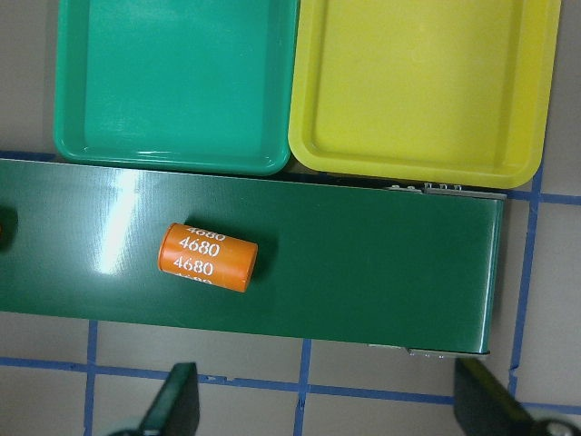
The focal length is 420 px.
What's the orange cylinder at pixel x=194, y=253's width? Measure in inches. 1.8 in.
